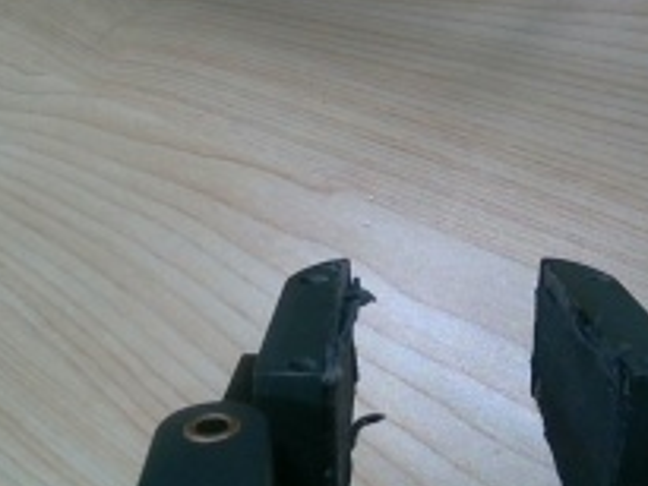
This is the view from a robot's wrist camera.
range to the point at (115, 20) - 29 cm
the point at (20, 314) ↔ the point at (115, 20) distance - 13 cm
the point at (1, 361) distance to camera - 21 cm
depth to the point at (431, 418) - 15 cm
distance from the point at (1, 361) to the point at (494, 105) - 16 cm
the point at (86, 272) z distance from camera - 22 cm
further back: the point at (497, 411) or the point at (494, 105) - the point at (494, 105)
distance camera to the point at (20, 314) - 22 cm
